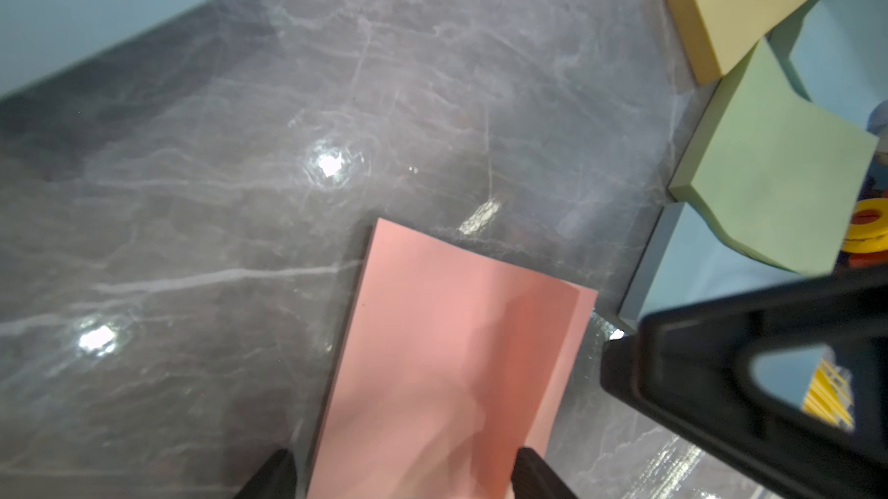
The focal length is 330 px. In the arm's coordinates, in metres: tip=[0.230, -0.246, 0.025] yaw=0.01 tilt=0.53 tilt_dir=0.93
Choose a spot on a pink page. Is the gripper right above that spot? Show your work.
Pink page: at (467, 328)
Going straight down, the gripper lands at: (394, 445)
Gap right in the picture ≈ 0.025 m
Gap up in the picture ≈ 0.034 m
Picture right, in the arm's axes = (cos(yaw), sin(yaw)) = (cos(0.01), sin(0.01)) = (1.000, 0.010)
Picture up, in the arm's axes = (-sin(yaw), cos(yaw)) = (-0.010, 1.000)
Move = gap right × picture right + gap up × picture up = 0.025 × (1.000, 0.010) + 0.034 × (-0.010, 1.000) = (0.025, 0.034) m
New position = tip + move = (0.230, -0.246) + (0.025, 0.034) = (0.255, -0.212) m
Length of the move = √(0.025² + 0.034²) = 0.042 m
Lined up (within 0.02 m)? 0.042 ≥ 0.02, so no
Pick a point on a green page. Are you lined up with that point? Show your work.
Green page: at (775, 161)
Going straight down, the gripper lands at: (394, 445)
Gap right in the picture ≈ 0.178 m
Gap up in the picture ≈ 0.096 m
Picture right, in the arm's axes = (cos(yaw), sin(yaw)) = (cos(0.01), sin(0.01)) = (1.000, 0.010)
Picture up, in the arm's axes = (-sin(yaw), cos(yaw)) = (-0.010, 1.000)
Move = gap right × picture right + gap up × picture up = 0.178 × (1.000, 0.010) + 0.096 × (-0.010, 1.000) = (0.177, 0.098) m
New position = tip + move = (0.230, -0.246) + (0.177, 0.098) = (0.407, -0.148) m
Length of the move = √(0.177² + 0.098²) = 0.202 m
Lined up (within 0.02 m)? 0.202 ≥ 0.02, so no
